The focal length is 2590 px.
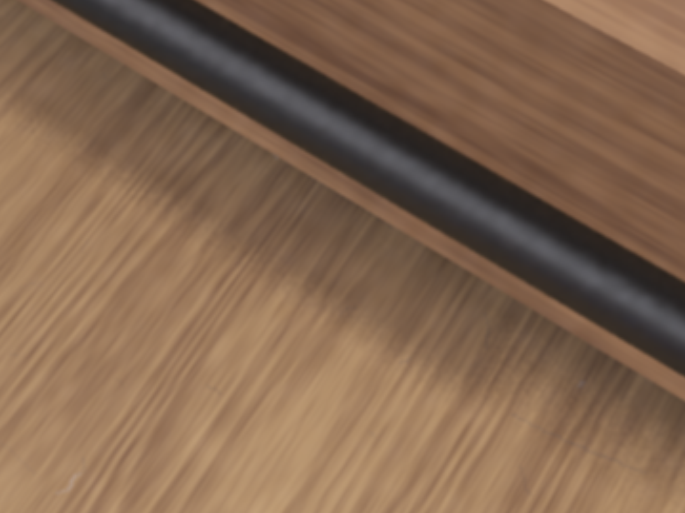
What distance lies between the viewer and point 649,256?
1.244 ft

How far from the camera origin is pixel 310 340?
16.29 inches

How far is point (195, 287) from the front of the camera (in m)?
0.423

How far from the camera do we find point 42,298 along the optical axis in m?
0.421

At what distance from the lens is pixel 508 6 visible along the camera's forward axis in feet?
1.214
